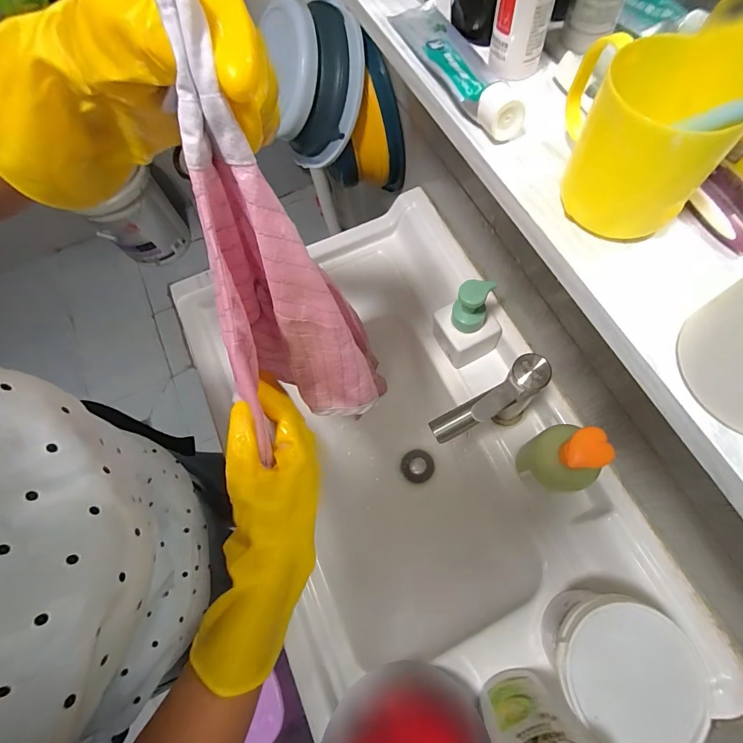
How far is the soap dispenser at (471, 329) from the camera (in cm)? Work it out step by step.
Opposite edges: (467, 280), (466, 365)
Real span: about 12.1 cm
Span in the image = sqrt((467 - 466)^2 + (365 - 280)^2) = 85 px
Focal length: about 360 px
Depth = focal length * real span / span in the image = 360 * 12.1 / 85 = 51.2 cm
